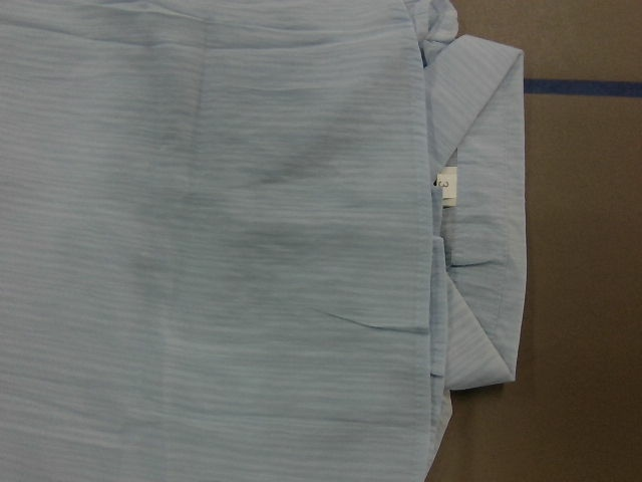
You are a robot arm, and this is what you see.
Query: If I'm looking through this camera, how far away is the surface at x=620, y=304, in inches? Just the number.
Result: 10.4
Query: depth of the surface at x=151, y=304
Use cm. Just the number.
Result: 29.0
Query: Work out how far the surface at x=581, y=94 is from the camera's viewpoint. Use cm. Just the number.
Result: 28.6
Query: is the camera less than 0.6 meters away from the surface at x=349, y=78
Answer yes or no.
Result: yes
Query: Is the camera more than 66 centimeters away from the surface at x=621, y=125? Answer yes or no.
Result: no
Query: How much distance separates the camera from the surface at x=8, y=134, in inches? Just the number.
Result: 12.6
